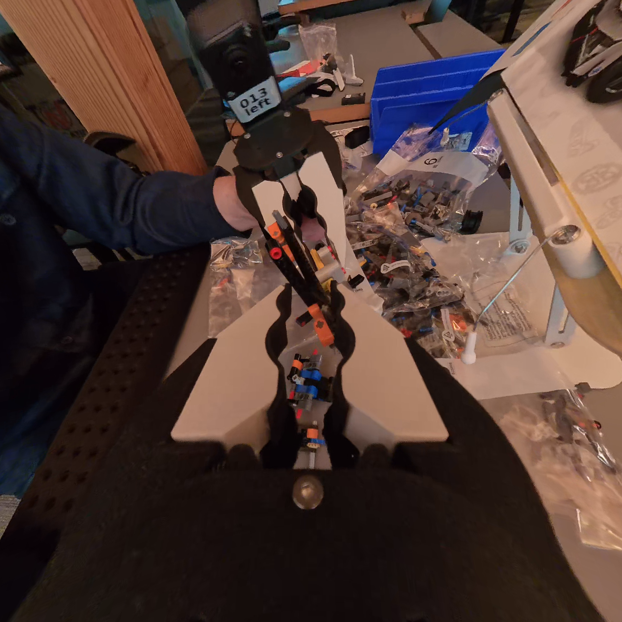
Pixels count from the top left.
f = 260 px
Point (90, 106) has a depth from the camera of 58 centimetres.
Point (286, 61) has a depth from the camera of 97 centimetres.
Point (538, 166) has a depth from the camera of 17 centimetres.
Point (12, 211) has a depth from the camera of 32 centimetres.
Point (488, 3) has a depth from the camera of 328 centimetres.
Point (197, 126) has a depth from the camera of 283 centimetres.
